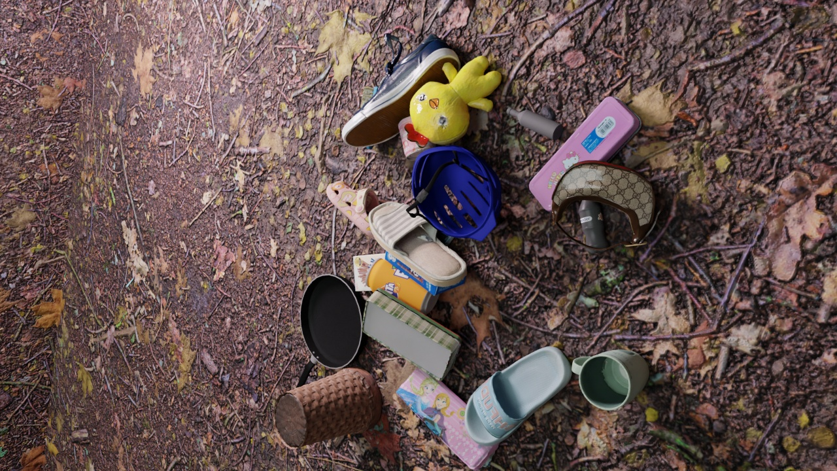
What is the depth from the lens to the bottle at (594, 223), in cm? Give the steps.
Opposite edges: (585, 200), (596, 253)
True size across the view ≈ 8.9 cm
Size in the image = √((596 - 585)² + (253 - 200)²) = 54 px
Focal length ≈ 600 px
Depth = focal length × true size / size in the image = 600 × 8.9 / 54 = 98.9 cm
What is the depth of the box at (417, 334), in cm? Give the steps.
Opposite edges: (365, 306), (454, 361)
True size across the view ≈ 21.0 cm
Size in the image = √((454 - 365)² + (361 - 306)²) = 105 px
Depth = focal length × true size / size in the image = 600 × 21.0 / 105 = 120.0 cm
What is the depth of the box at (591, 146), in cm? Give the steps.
Opposite edges: (628, 107), (539, 203)
True size across the view ≈ 21.9 cm
Size in the image = √((628 - 539)² + (203 - 107)²) = 131 px
Depth = focal length × true size / size in the image = 600 × 21.9 / 131 = 100.3 cm
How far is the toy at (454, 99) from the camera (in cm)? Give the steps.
Opposite edges: (408, 138), (489, 62)
True size across the view ≈ 21.2 cm
Size in the image = √((489 - 408)² + (138 - 62)²) = 111 px
Depth = focal length × true size / size in the image = 600 × 21.2 / 111 = 114.6 cm
